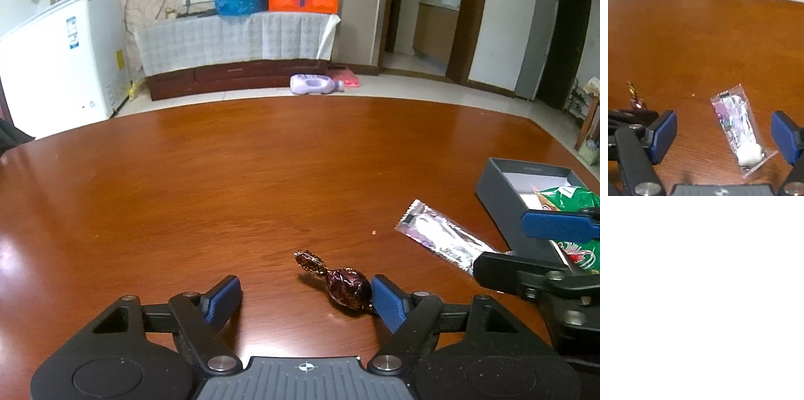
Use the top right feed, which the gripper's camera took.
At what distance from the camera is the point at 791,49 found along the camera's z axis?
1.172ft

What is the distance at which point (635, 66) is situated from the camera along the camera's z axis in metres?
0.356

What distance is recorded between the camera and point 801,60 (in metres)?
0.338

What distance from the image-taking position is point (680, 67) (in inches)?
13.65

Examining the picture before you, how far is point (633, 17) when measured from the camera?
46.8cm

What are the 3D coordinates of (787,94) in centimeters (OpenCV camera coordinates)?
(9.8, -0.3, 29.6)

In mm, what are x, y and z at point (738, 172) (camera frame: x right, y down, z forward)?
(30, 70, 227)

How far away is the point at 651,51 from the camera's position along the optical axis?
37.9 cm

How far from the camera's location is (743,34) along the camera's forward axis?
39.5 cm

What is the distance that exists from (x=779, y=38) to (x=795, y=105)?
142 mm

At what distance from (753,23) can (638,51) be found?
200mm

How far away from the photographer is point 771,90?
303 millimetres

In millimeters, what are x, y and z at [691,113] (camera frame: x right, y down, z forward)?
(-17, 17, 288)

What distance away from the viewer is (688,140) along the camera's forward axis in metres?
0.262

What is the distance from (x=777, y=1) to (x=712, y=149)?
0.356 m
